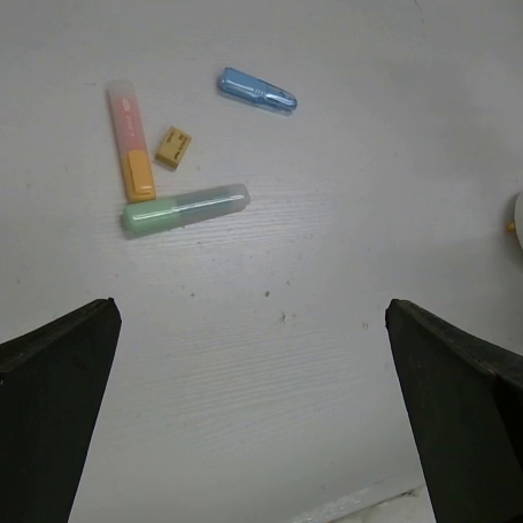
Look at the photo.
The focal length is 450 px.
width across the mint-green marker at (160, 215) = 0.025 meters
